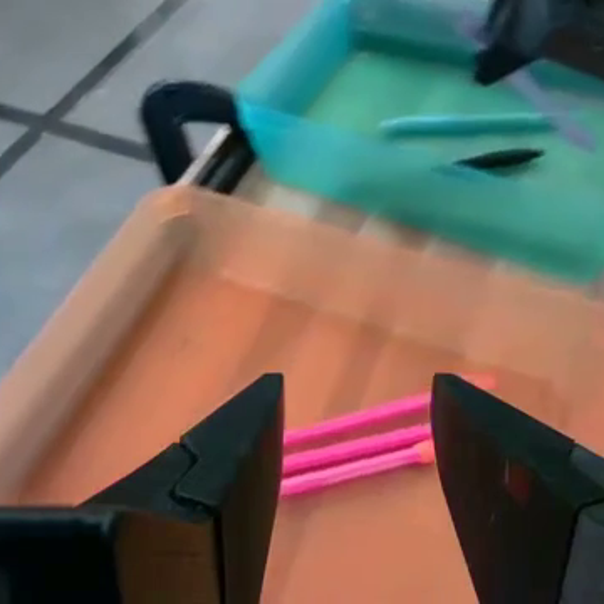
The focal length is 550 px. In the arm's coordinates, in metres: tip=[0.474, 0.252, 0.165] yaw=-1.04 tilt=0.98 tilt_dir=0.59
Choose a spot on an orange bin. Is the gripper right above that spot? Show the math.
Orange bin: at (197, 319)
Where the gripper would land: (372, 569)
Gap right in the picture ≈ -0.097 m
Gap up in the picture ≈ 0.137 m
Picture right, in the arm's axes = (cos(yaw), sin(yaw)) = (cos(-1.04), sin(-1.04)) = (0.506, -0.862)
Picture up, in the arm's axes = (-sin(yaw), cos(yaw)) = (0.862, 0.506)
Move = gap right × picture right + gap up × picture up = -0.097 × (0.506, -0.862) + 0.137 × (0.862, 0.506) = (0.069, 0.153) m
New position = tip + move = (0.474, 0.252) + (0.069, 0.153) = (0.543, 0.405) m
Distance to move = √(0.069² + 0.153²) = 0.168 m
Lined up (within 0.02 m)? 0.168 ≥ 0.02, so no
